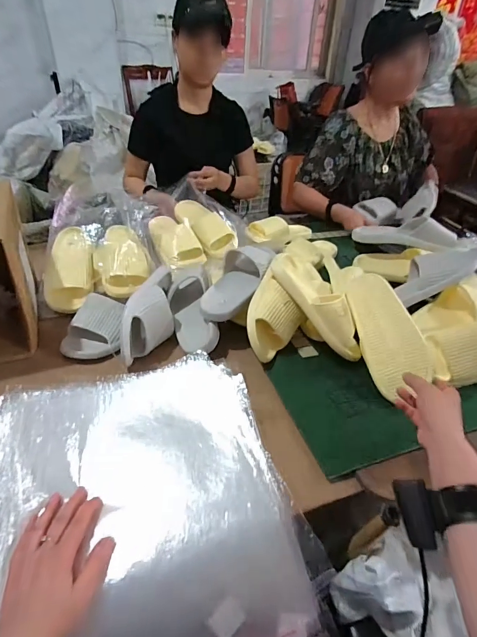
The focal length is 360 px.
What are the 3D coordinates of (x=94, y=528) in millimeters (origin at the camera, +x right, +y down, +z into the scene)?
(-178, 258, 446)

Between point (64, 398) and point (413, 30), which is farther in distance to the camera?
point (413, 30)

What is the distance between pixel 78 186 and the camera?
8.095 ft

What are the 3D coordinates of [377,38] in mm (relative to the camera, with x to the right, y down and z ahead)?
(466, -938, 1216)

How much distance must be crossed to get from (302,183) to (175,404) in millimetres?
1079

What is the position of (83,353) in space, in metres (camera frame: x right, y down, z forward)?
(-0.296, 0.067, 0.692)

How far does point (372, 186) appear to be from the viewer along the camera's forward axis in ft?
4.759

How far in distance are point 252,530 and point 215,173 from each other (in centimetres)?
105.7

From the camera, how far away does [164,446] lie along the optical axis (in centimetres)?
52.8

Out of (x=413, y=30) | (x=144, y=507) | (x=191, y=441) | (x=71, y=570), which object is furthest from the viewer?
(x=413, y=30)

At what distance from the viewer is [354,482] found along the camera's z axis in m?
0.546

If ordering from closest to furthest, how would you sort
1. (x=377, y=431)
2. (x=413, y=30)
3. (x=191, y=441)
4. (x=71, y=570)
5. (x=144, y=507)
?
1. (x=71, y=570)
2. (x=144, y=507)
3. (x=191, y=441)
4. (x=377, y=431)
5. (x=413, y=30)

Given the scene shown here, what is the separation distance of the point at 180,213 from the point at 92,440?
771 mm

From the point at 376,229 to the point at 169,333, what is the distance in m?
0.609

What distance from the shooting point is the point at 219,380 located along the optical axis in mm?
602

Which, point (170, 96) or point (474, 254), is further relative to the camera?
point (170, 96)

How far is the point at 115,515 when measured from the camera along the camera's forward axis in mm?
462

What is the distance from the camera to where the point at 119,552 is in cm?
42.8

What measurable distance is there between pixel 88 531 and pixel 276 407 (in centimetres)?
34.5

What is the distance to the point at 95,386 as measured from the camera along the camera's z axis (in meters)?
0.594

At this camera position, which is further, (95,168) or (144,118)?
(95,168)

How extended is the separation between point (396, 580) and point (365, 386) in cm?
29.9

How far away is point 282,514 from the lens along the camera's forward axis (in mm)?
476
